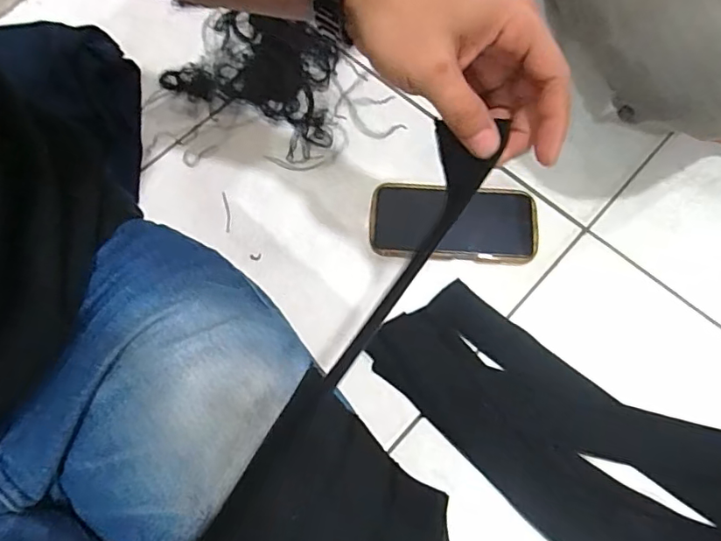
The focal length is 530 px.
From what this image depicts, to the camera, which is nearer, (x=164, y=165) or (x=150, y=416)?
(x=150, y=416)

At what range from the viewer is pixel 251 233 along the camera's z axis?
1.832 feet

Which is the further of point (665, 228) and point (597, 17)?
point (665, 228)

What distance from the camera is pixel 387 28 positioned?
0.27m

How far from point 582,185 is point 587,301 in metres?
0.13

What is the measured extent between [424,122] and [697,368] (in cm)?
37.2

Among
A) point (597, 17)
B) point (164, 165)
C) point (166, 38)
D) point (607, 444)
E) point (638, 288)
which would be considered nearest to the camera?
point (597, 17)

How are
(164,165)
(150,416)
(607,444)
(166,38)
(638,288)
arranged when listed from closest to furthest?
1. (150,416)
2. (607,444)
3. (638,288)
4. (164,165)
5. (166,38)

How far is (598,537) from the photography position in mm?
427

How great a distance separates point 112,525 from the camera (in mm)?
345

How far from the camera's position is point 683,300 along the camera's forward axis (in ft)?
1.69

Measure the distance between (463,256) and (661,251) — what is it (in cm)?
20.3

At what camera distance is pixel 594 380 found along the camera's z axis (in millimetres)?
486

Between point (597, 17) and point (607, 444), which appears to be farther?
point (607, 444)

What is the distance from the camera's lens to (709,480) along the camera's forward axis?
45.0cm

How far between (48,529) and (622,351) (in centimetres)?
47.9

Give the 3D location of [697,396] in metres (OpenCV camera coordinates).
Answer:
(0.306, 0.115, 0.476)

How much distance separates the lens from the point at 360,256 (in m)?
0.54

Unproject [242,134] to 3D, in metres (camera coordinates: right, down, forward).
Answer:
(-0.132, -0.152, 0.606)

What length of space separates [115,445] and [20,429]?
0.06 metres

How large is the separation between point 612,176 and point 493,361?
244 mm

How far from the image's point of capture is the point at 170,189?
573 millimetres

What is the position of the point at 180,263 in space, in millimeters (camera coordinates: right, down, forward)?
(-134, -5, 403)
